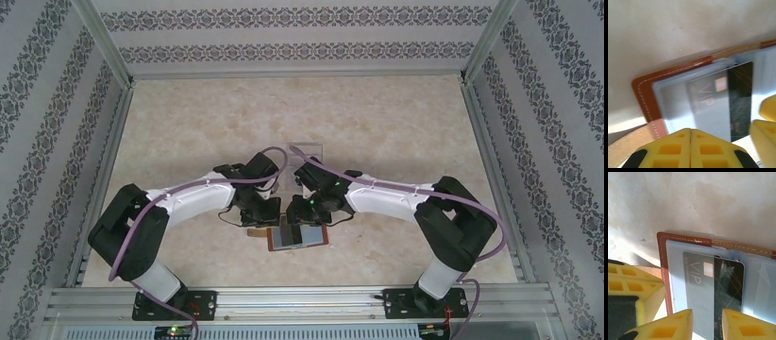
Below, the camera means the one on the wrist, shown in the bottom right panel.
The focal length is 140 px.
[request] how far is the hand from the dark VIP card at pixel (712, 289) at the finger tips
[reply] 2.5 cm
